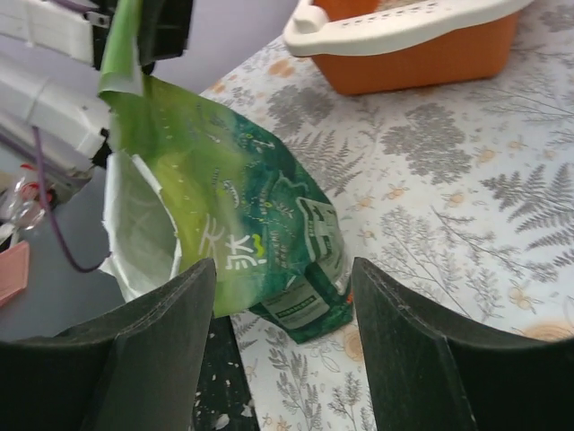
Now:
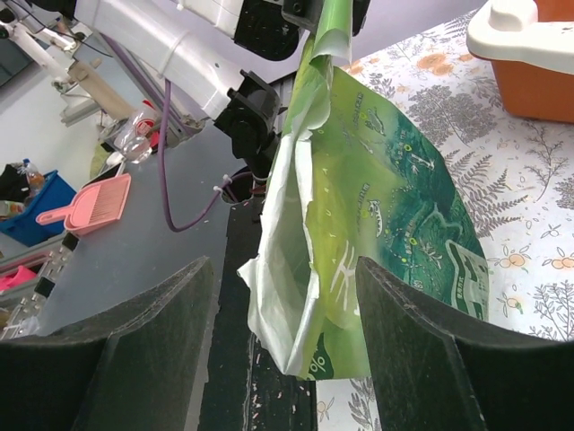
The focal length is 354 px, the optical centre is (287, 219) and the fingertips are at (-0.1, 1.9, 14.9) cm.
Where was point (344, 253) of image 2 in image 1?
[207, 223]
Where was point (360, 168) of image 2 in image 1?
[207, 157]
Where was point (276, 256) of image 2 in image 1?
[136, 245]
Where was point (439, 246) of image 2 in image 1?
[290, 203]
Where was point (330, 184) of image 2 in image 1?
[183, 176]
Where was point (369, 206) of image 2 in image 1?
[224, 185]
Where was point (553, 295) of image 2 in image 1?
[392, 219]
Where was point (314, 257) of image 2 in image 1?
[178, 228]
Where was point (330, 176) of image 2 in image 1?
[182, 169]
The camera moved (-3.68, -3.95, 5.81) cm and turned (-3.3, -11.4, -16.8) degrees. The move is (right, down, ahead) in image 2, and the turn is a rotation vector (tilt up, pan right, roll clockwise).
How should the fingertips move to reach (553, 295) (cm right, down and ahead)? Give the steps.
In image 1: (392, 219)
Lens distortion: small
Without the rotation = (392, 219) rotated by (3.3, 11.4, 16.8) degrees = (471, 242)
Disparity in x = 471 - 553 = -82 px
Pixels from centre = 471 - 287 = 184 px
Depth = (focal length · move right - pixels from centre · move ahead) / disparity = (354 · (-3.68) - 184 · 5.81) / (-82) = (-1302.72 - 1069.04) / (-82) = -2371.76 / (-82) = 28.9 cm
Right of the camera ≈ 22.1 cm
Down from the camera ≈ 6.3 cm
From the fingertips = (right, down, depth) - fingertips = (22.1, 6.3, 28.9) - (-0.1, 1.9, 14.9) = (22.2, 4.4, 14.0) cm
Is that point where the fingertips would close? no
